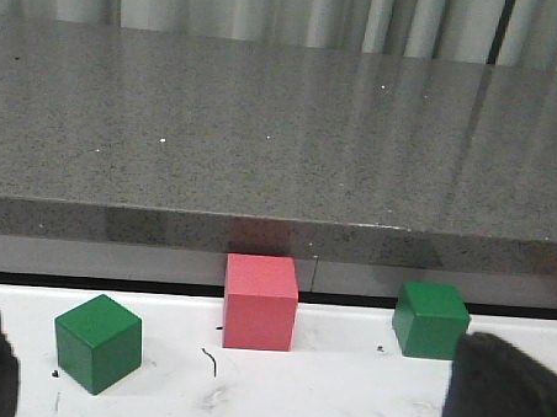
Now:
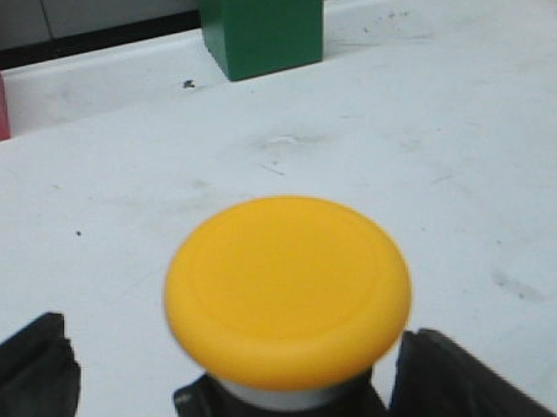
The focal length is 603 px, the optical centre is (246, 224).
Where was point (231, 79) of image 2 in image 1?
[403, 354]
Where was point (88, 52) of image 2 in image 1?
[326, 302]
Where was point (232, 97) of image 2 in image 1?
[402, 367]
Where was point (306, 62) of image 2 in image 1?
[445, 358]
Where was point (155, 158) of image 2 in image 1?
[359, 391]
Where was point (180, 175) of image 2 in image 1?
[370, 406]
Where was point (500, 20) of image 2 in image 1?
out of view
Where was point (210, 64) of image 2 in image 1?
[393, 338]
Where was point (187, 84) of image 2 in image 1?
[379, 348]
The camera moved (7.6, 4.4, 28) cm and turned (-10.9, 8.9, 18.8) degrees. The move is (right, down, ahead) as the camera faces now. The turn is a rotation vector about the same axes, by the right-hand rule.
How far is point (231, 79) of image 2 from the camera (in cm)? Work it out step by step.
Same point in image 1: (403, 354)
Lens distortion: small
With the camera's turn undone = (403, 354) rotated by (10.9, -8.9, -18.8) degrees = (319, 197)
Shift in y = 197 - 79 = 118 px
Pixels from centre = 197 - 224 = -27 px
Depth = (focal length × move down - pixels from centre × move ahead) / shift = (603 × 4.4 - (-27) × 28) / 118 = (2653.2 - (-756)) / 118 = 3409.2 / 118 = 28.9 cm
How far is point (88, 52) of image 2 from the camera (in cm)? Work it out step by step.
Same point in image 1: (326, 302)
Lens distortion: small
With the camera's turn undone = (326, 302) rotated by (10.9, -8.9, -18.8) degrees = (235, 174)
Shift in x = 235 - 88 = 147 px
Pixels from centre = 235 - 246 = -11 px
Depth = (focal length × move right - pixels from centre × move ahead) / shift = (603 × 7.6 - (-11) × 28) / 147 = (4582.8 - (-308)) / 147 = 4890.8 / 147 = 33.3 cm
